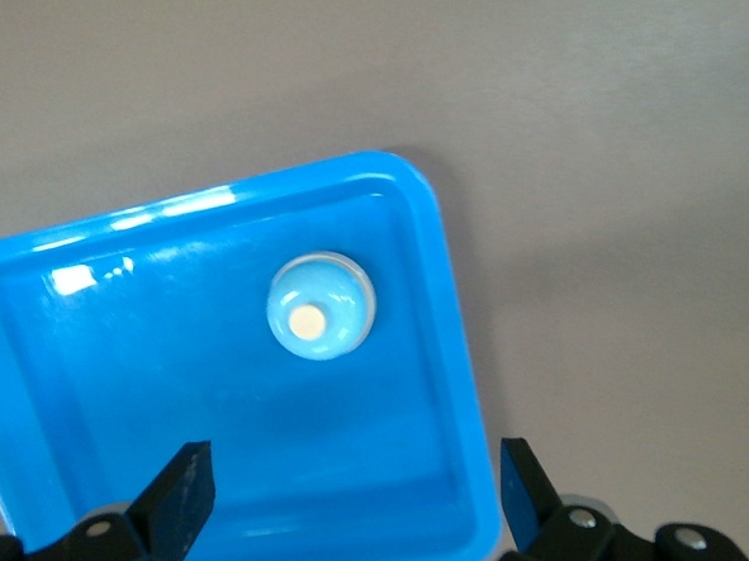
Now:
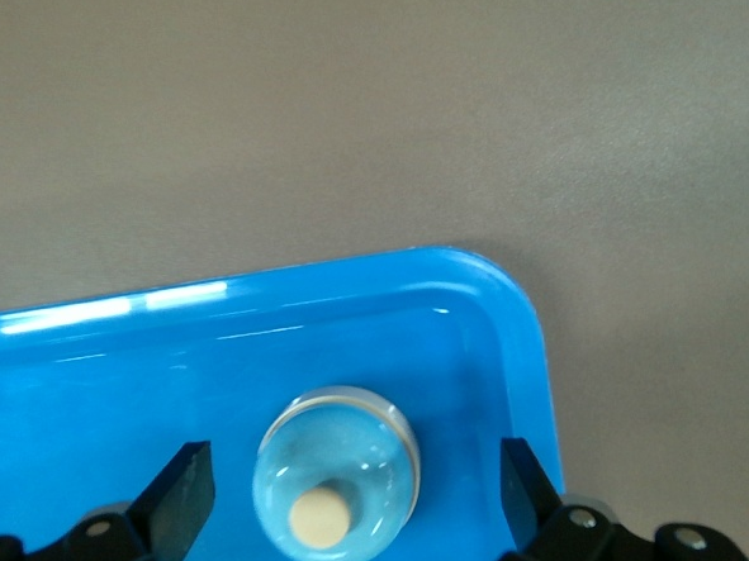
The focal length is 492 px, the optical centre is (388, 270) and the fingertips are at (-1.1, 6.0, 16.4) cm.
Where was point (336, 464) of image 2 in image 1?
[317, 293]
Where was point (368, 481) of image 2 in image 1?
[335, 304]
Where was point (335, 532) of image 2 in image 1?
[316, 330]
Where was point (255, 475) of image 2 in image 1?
[267, 303]
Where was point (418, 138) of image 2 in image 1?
[357, 77]
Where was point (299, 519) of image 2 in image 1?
[294, 323]
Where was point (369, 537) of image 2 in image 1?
[339, 339]
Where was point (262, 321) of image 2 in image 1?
[262, 212]
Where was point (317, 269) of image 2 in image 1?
[291, 170]
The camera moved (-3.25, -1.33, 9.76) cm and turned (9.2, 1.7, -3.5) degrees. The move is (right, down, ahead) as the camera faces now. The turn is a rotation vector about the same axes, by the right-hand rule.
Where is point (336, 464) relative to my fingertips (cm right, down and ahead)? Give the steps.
Same point in image 1: (317, 293)
Lens distortion: small
Corrected for the turn = (317, 293) rotated by (-9.2, -1.7, 3.5) degrees = (297, 369)
Shift in y = 369 − 464 = -95 px
Pixels from centre = 369 − 270 = 99 px
Depth = (focal length × move down − pixels from centre × move ahead) ÷ shift = (492 × (-1.33) − 99 × 9.76) ÷ (-95) = (-654.36 − 966.24) ÷ (-95) = -1620.6 ÷ (-95) = 17.1 cm
Right of the camera = (x − centre x) × depth ÷ focal length = (336 − 388) × 17.1 ÷ 492 = -1.8 cm
Down from the camera = (y − centre y) × depth ÷ focal length = (464 − 270) × 17.1 ÷ 492 = 6.7 cm
From the fingertips = (right, down, depth) − fingertips = (-1.8, 6.7, 17.1) − (-1.1, 6.0, 16.4) = (-0.7, 0.7, 0.7) cm
Between the fingers? maybe
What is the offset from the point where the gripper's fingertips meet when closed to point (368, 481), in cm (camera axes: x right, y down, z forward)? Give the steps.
Same point in image 1: (335, 304)
Lens distortion: small
Corrected for the turn = (335, 304) rotated by (-9.2, -1.7, 3.5) degrees = (314, 381)
Shift in y = 381 − 481 = -100 px
Pixels from centre = 381 − 270 = 111 px
Depth = (focal length × move down − pixels from centre × move ahead) ÷ shift = (492 × (-1.33) − 111 × 9.76) ÷ (-100) = (-654.36 − 1083.36) ÷ (-100) = -1737.72 ÷ (-100) = 17.4 cm
Right of the camera = (x − centre x) × depth ÷ focal length = (368 − 388) × 17.4 ÷ 492 = -0.7 cm
Down from the camera = (y − centre y) × depth ÷ focal length = (481 − 270) × 17.4 ÷ 492 = 7.5 cm
From the fingertips = (right, down, depth) − fingertips = (-0.7, 7.5, 17.4) − (-1.1, 6.0, 16.4) = (0.4, 1.5, 1.0) cm
Between the fingers? maybe
